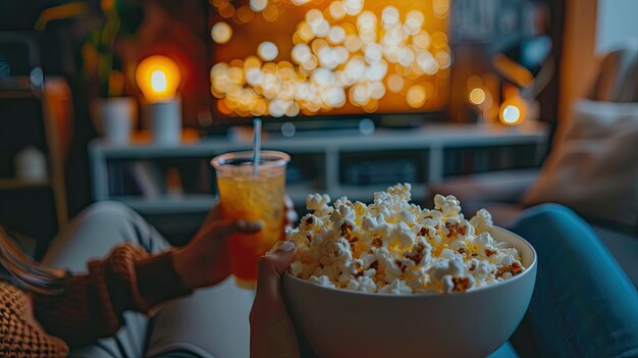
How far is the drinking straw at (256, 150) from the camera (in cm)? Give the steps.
Endpoints: (257, 117), (257, 175)
True span ≈ 9.2 cm
Span in the image = 175 - 117 = 58 px
Focal length ≈ 610 px
Depth = focal length · true span / span in the image = 610 · 9.2 / 58 = 96.8 cm
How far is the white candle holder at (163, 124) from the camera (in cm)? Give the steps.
Endpoints: (163, 100), (163, 145)
True span ≈ 19.3 cm
Span in the image = 145 - 100 = 45 px
Depth = focal length · true span / span in the image = 610 · 19.3 / 45 = 261.6 cm
